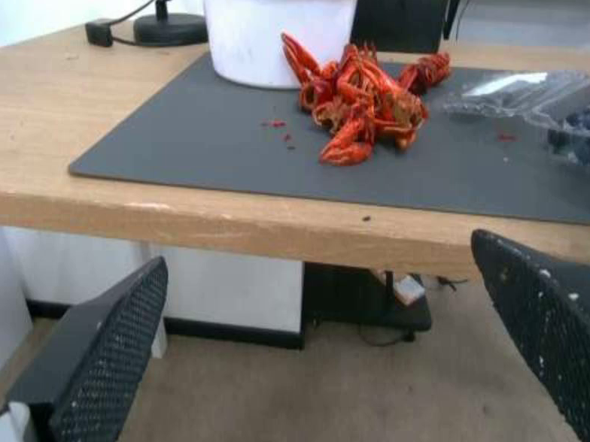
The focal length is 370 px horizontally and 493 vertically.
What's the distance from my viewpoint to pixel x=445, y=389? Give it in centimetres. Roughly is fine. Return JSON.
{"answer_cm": 111}
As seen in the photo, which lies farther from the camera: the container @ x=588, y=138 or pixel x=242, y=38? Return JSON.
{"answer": "pixel x=242, y=38"}
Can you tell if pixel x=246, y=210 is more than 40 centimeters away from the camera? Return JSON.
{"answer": false}
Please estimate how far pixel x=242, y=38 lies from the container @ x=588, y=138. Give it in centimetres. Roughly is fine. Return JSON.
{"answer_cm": 35}
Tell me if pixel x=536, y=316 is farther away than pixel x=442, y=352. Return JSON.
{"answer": false}
